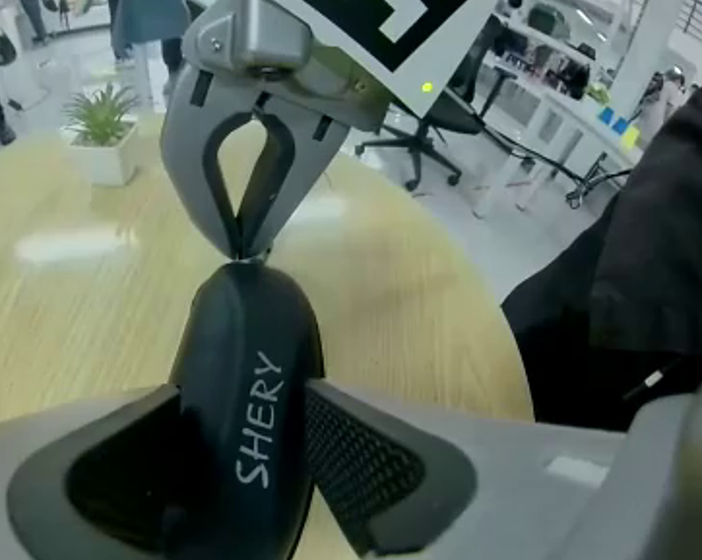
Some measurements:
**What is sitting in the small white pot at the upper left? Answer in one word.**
Plant

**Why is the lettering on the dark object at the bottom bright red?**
The lettering isn't red; it is white or silvery.

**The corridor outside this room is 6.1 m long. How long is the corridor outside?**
6.1 m

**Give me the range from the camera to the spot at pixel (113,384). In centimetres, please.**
12.5 cm

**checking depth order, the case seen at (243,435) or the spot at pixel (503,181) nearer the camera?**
the case seen at (243,435)

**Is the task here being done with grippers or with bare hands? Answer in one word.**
Grippers

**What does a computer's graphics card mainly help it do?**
Render images and video

